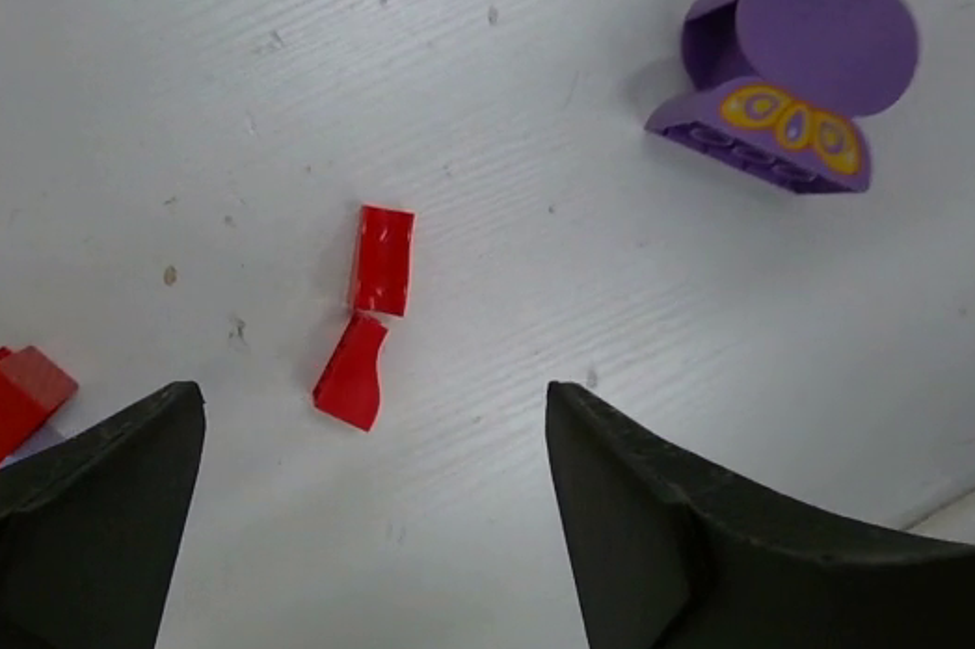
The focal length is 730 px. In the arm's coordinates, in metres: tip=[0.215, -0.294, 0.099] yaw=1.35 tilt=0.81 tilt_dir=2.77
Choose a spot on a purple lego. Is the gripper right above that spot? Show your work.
Purple lego: at (799, 47)
Spot straight below the gripper: (340, 349)
Gap right in the picture ≈ 0.134 m
Gap up in the picture ≈ 0.089 m
Picture right, in the arm's axes = (cos(yaw), sin(yaw)) = (cos(1.35), sin(1.35)) = (0.219, 0.976)
Picture up, in the arm's axes = (-sin(yaw), cos(yaw)) = (-0.976, 0.219)
Move = gap right × picture right + gap up × picture up = 0.134 × (0.219, 0.976) + 0.089 × (-0.976, 0.219) = (-0.058, 0.150) m
Goal = tip + move = (0.215, -0.294) + (-0.058, 0.150) = (0.157, -0.144) m
Length of the move = √((-0.058)² + 0.150²) = 0.161 m
Lined up (within 0.02 m)? 0.161 ≥ 0.02, so no
